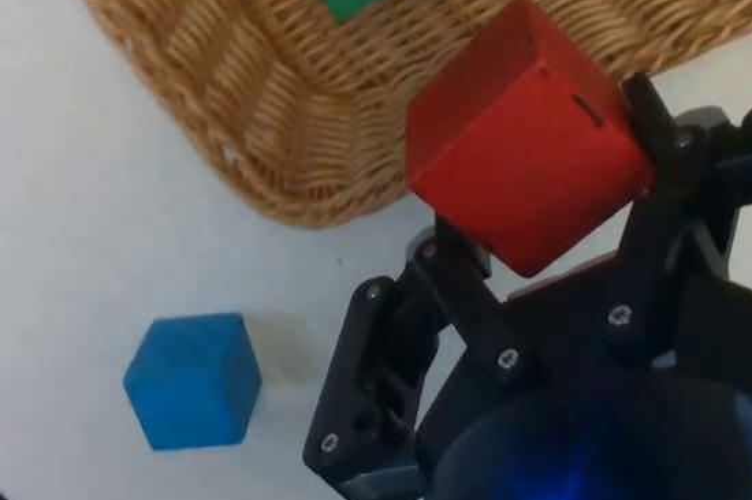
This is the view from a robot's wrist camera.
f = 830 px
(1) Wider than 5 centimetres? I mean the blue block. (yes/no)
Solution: Yes.
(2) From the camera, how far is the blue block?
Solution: Around 41.1 centimetres.
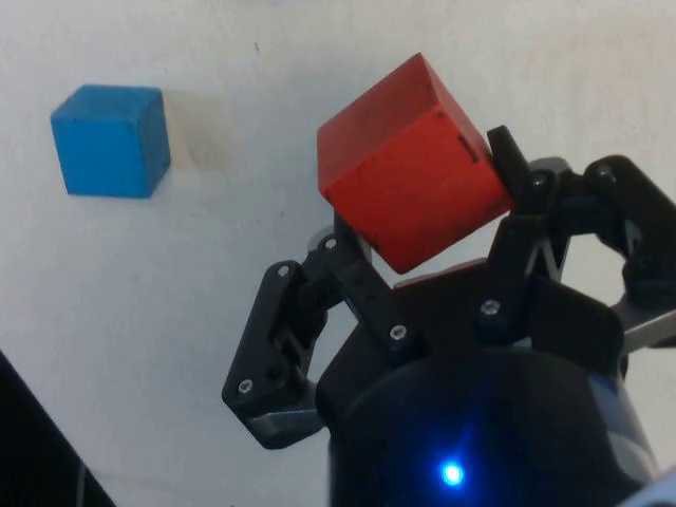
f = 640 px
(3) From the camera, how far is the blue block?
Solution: Around 35.7 centimetres.
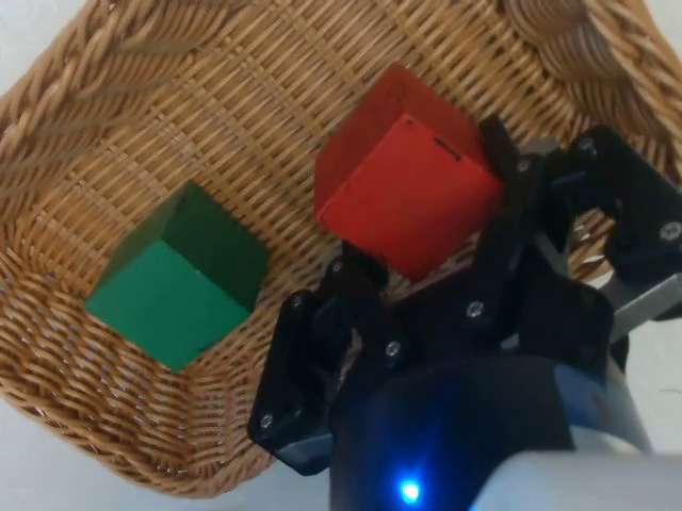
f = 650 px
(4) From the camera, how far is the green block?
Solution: Around 25.4 centimetres.
